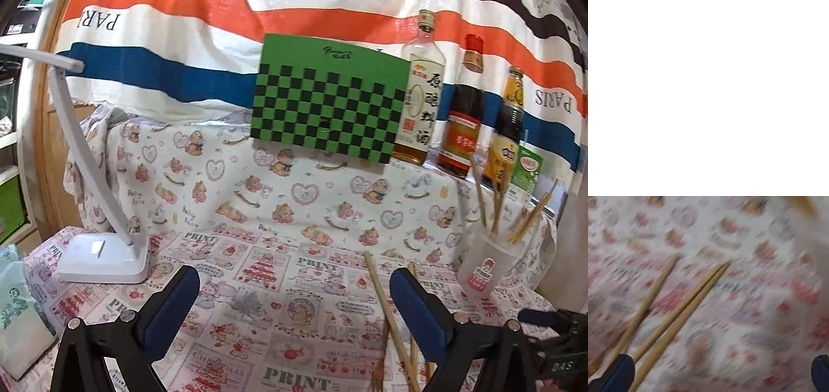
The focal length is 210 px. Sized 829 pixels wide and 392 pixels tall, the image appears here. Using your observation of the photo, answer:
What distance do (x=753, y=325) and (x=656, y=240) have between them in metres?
0.20

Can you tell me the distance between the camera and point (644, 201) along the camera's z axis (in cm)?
26.6

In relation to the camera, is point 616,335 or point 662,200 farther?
point 662,200

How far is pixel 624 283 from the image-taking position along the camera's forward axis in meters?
0.29

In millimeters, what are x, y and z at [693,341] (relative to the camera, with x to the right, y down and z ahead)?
(-14, 45, 196)

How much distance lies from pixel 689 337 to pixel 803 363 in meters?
0.11

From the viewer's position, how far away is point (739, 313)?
0.701 ft

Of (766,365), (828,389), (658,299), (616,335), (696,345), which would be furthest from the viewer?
(658,299)

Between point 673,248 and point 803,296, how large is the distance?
0.20m

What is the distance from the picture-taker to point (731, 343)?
18.8 cm

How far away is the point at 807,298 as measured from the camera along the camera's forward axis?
18.9 cm

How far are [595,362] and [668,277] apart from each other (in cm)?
14.6

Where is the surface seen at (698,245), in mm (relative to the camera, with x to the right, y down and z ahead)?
(-15, -69, 295)

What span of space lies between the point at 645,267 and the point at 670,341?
0.501 ft

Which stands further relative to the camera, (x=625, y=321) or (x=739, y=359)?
(x=625, y=321)

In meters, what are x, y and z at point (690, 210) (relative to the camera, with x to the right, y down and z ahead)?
(-0.025, -0.109, 0.258)

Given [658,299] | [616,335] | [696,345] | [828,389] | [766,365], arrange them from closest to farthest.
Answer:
[828,389], [766,365], [696,345], [616,335], [658,299]

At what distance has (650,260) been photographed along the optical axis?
12.62 inches

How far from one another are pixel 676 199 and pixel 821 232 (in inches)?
7.41

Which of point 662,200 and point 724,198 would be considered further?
point 662,200

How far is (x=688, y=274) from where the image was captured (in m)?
0.28

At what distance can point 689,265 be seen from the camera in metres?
0.29

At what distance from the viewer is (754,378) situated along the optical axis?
15.9 cm
